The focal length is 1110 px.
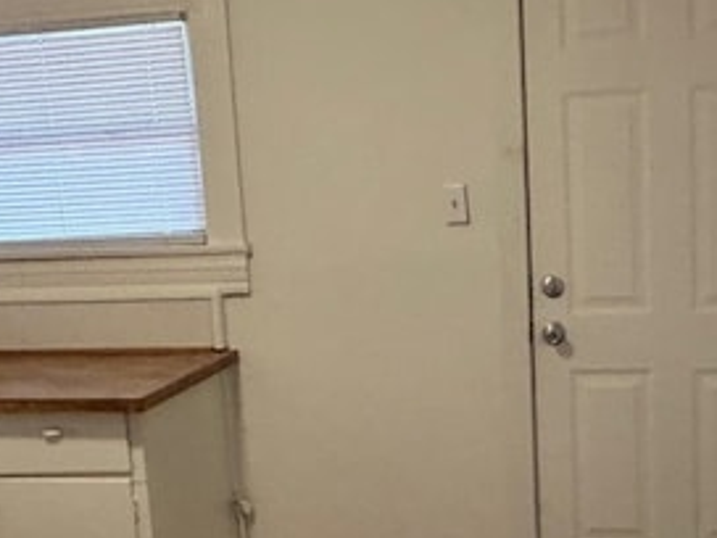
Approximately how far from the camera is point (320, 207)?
3368mm

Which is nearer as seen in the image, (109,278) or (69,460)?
(69,460)

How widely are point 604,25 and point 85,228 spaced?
5.69 feet

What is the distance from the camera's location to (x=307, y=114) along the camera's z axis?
3.34 meters

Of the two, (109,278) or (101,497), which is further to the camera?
(109,278)

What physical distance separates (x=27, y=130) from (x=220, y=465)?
4.05 feet

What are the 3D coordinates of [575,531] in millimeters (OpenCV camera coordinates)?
(657, 791, 3288)

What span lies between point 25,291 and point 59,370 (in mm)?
441

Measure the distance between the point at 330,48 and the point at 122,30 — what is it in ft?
2.24

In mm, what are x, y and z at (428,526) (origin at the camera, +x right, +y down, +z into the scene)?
(218, 796, 3401)

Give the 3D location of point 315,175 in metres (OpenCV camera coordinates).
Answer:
(-0.13, -0.28, 3.36)

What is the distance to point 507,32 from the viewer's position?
3.14 m

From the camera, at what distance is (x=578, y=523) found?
10.8ft

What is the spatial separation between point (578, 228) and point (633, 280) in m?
0.22

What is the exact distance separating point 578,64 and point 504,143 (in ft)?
0.98

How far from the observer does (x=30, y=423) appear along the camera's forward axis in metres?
3.03

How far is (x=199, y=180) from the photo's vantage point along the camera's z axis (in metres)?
3.49

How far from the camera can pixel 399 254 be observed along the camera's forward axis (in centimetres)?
332

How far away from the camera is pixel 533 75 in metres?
3.13

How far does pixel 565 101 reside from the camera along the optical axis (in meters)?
3.12
